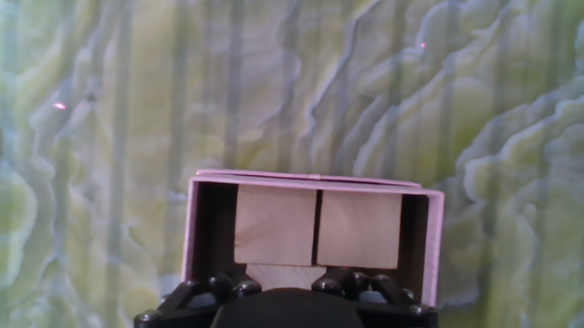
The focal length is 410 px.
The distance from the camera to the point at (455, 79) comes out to 310 millimetres.
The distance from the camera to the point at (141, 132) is 301 millimetres.
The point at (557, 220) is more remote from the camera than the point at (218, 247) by 43 millimetres.
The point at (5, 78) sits 295 millimetres from the camera.
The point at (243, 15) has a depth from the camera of 302 millimetres.
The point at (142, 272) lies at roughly 305 millimetres from the camera.
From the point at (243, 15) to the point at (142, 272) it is 203 millimetres.
